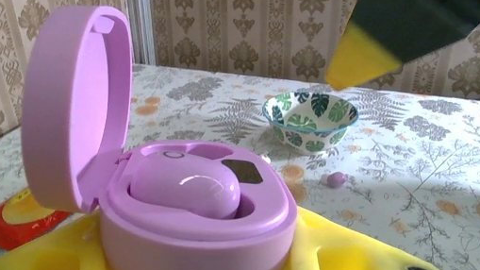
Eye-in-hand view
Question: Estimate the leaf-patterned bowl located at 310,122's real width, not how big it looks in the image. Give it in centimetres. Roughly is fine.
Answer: Something like 11 cm.

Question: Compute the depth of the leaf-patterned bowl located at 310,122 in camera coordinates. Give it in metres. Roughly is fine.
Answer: Around 0.53 m.

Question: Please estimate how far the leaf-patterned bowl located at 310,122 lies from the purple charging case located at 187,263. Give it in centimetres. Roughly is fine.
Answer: About 51 cm.

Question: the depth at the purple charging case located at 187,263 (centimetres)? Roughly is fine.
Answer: It's 6 cm away.

